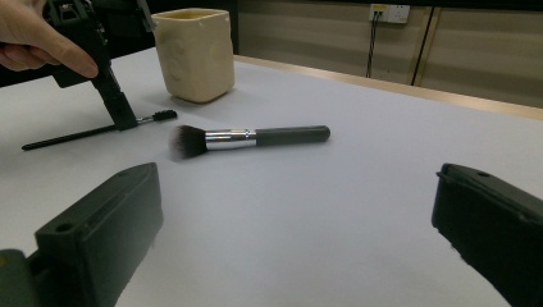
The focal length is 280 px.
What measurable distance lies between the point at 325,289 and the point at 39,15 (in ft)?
1.043

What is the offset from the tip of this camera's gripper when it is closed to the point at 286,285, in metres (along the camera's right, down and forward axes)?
(0.000, 0.074, 0.056)

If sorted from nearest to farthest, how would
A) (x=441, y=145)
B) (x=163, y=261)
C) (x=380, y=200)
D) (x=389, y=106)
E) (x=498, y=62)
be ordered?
(x=163, y=261) → (x=380, y=200) → (x=441, y=145) → (x=389, y=106) → (x=498, y=62)

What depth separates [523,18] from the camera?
108.1 cm

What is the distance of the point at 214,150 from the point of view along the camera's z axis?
0.290m

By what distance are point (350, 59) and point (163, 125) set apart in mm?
1343

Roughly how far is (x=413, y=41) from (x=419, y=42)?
2.9cm

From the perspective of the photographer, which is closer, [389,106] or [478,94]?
[389,106]

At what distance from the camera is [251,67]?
0.515m

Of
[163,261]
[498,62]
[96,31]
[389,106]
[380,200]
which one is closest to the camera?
[163,261]

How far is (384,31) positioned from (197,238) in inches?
56.43

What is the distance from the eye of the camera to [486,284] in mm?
165

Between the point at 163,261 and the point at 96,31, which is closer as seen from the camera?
the point at 163,261

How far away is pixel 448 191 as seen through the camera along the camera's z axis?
0.084 metres

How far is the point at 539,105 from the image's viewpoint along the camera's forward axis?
1.186m

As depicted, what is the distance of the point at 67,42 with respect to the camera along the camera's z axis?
245mm

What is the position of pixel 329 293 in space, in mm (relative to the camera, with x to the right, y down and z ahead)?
(35, 83, 164)

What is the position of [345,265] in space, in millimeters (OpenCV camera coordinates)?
(48, 72, 179)

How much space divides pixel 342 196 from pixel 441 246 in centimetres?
7.6

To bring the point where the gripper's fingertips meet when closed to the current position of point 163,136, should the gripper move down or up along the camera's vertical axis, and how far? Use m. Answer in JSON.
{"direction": "up", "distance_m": 0.026}

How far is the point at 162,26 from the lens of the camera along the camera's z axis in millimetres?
338

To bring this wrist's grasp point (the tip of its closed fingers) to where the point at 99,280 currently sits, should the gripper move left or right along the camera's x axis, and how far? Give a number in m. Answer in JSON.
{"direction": "left", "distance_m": 0.045}

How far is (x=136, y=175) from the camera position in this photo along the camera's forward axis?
76 mm

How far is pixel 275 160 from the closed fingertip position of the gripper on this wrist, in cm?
16.1

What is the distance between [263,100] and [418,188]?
9.15 inches

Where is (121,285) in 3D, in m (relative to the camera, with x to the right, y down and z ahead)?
(-0.036, 0.032, 0.067)

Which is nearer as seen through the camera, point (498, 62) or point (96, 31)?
point (96, 31)
